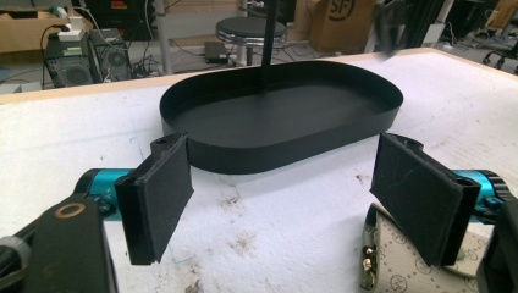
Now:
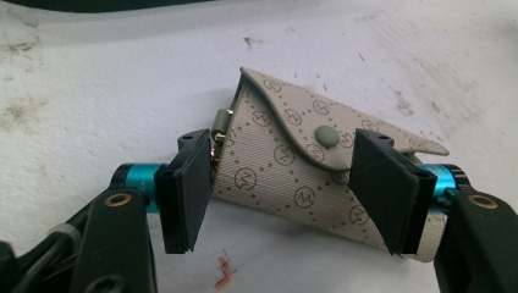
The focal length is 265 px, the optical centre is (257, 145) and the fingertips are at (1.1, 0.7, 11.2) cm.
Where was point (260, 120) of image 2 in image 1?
[398, 239]
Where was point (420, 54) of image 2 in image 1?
[498, 168]
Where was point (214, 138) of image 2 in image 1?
[365, 252]
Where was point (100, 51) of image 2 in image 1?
[273, 198]
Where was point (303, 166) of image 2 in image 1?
[441, 275]
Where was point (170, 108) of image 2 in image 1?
[326, 233]
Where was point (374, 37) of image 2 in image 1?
[451, 159]
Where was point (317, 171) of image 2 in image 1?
[453, 279]
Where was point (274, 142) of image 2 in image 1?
[413, 256]
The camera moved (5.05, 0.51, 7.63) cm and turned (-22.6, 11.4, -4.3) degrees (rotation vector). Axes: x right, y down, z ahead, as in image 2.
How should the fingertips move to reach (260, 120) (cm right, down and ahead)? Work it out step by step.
Match in image 1: (398, 239)
Lens distortion: small
Corrected for the turn = (398, 239) rotated by (22.6, -11.4, 4.3) degrees = (327, 135)
Disparity in x = 327 − 260 = 67 px
Pixels from centre = 327 − 257 = 70 px
Depth = (focal length × move right − pixels from centre × move ahead) / disparity = (265 × 5.05 − 70 × 7.63) / 67 = (1338.25 − 534.1) / 67 = 804.15 / 67 = 12.0 cm
Right of the camera = (x − centre x) × depth / focal length = (260 − 257) × 12.0 / 265 = 0.1 cm
Down from the camera = (y − centre y) × depth / focal length = (120 − 145) × 12.0 / 265 = -1.1 cm
Offset = (right, down, depth) − fingertips = (0.1, -1.1, 12.0) − (1.1, 0.7, 11.2) = (-1.0, -1.8, 0.8) cm
Between the fingers? maybe
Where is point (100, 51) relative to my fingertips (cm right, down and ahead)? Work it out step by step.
Match in image 1: (273, 198)
Lens distortion: small
Corrected for the turn = (273, 198) rotated by (22.6, -11.4, 4.3) degrees = (219, 91)
Disparity in x = 219 − 100 = 119 px
Pixels from centre = 219 − 257 = -38 px
Depth = (focal length × move right − pixels from centre × move ahead) / disparity = (265 × 5.05 − (-38) × 7.63) / 119 = (1338.25 − (-289.94)) / 119 = 1628.19 / 119 = 13.7 cm
Right of the camera = (x − centre x) × depth / focal length = (100 − 257) × 13.7 / 265 = -8.1 cm
Down from the camera = (y − centre y) × depth / focal length = (51 − 145) × 13.7 / 265 = -4.9 cm
Offset = (right, down, depth) − fingertips = (-8.1, -4.9, 13.7) − (1.1, 0.7, 11.2) = (-9.2, -5.6, 2.5) cm
Between the fingers? no
